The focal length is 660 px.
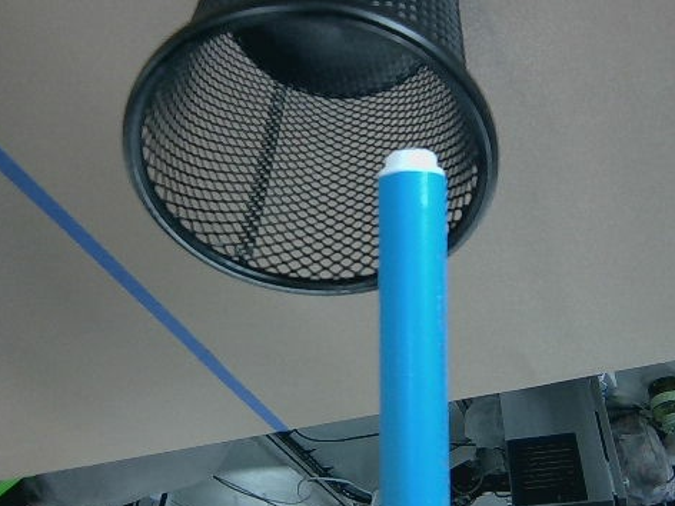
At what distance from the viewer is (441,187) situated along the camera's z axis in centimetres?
12.8

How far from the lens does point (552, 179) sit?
0.280 m

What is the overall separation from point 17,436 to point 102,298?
202 mm

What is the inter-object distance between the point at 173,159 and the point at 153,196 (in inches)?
0.66

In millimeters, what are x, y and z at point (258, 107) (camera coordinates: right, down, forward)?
(-28, -52, 236)

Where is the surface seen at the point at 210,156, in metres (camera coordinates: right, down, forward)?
(-0.039, -0.030, 0.205)

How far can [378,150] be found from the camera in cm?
23.2

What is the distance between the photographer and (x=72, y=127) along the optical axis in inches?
10.88

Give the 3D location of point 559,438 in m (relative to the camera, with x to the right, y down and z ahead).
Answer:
(0.490, 0.408, 1.434)

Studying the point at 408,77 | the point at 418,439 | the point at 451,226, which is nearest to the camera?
the point at 418,439

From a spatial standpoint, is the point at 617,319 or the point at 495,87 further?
the point at 617,319

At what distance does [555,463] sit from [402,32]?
143.0cm

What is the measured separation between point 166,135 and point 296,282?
57 millimetres

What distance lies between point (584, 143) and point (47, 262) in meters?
0.264

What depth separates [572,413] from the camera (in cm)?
146.4

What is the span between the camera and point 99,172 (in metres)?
0.294

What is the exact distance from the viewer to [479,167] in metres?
0.161

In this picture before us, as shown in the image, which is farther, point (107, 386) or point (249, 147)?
point (107, 386)

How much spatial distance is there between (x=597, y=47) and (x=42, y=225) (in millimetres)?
257

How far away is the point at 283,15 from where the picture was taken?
0.140m

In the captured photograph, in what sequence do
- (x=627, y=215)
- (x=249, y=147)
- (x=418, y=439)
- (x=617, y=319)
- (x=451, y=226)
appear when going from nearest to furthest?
1. (x=418, y=439)
2. (x=451, y=226)
3. (x=249, y=147)
4. (x=627, y=215)
5. (x=617, y=319)

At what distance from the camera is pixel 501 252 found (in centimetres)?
31.4

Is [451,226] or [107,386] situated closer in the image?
[451,226]
